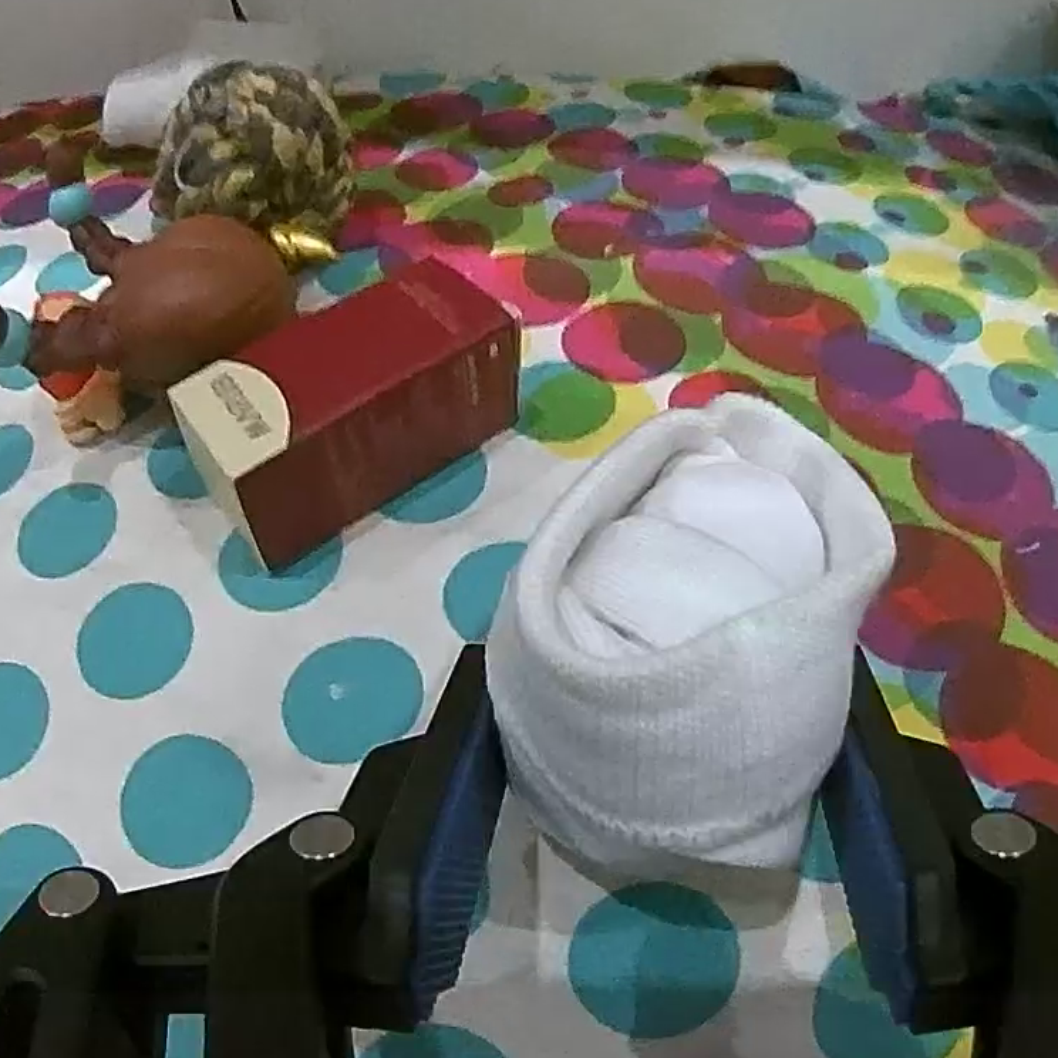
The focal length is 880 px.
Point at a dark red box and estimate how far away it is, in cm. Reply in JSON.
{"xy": [351, 400], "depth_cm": 14.0}
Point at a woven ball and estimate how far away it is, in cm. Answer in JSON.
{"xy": [256, 137], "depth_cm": 16.9}
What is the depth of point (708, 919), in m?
0.114
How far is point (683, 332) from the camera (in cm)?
20.2
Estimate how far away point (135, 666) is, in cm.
13.0
